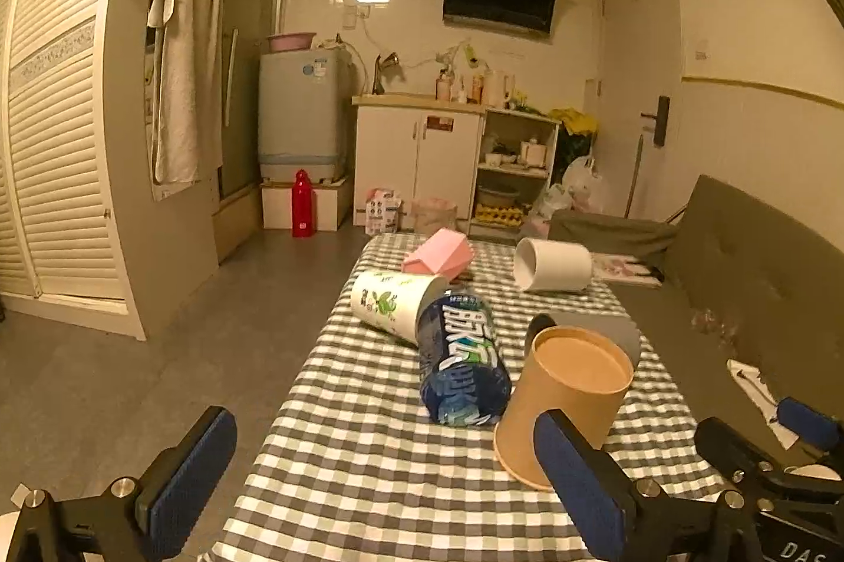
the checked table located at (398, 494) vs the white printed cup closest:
The checked table.
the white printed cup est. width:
5.9 cm.
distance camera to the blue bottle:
23.6 cm.
